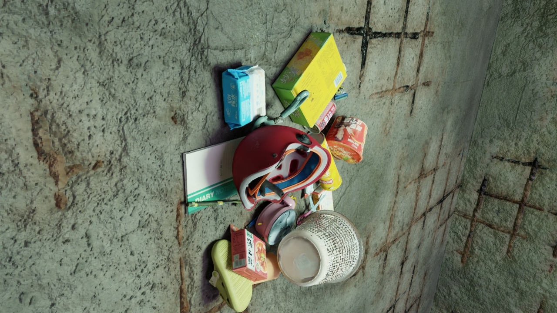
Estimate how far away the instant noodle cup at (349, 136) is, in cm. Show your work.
Edges: (349, 116), (349, 163)
True size across the view ≈ 14.7 cm
Size in the image = 163 - 116 = 47 px
Focal length ≈ 400 px
Depth = focal length * true size / size in the image = 400 * 14.7 / 47 = 125.1 cm
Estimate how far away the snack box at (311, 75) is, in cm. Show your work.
Edges: (333, 35), (282, 106)
True size across the view ≈ 23.5 cm
Size in the image = sqrt((333 - 282)^2 + (106 - 35)^2) = 87 px
Depth = focal length * true size / size in the image = 400 * 23.5 / 87 = 108.0 cm
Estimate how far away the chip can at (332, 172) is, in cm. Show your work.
Edges: (320, 133), (332, 190)
True size across the view ≈ 18.3 cm
Size in the image = sqrt((332 - 320)^2 + (190 - 133)^2) = 58 px
Depth = focal length * true size / size in the image = 400 * 18.3 / 58 = 126.2 cm
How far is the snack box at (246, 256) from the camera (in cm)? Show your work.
Edges: (247, 229), (249, 279)
True size across the view ≈ 13.0 cm
Size in the image = sqrt((249 - 247)^2 + (279 - 229)^2) = 50 px
Depth = focal length * true size / size in the image = 400 * 13.0 / 50 = 104.0 cm
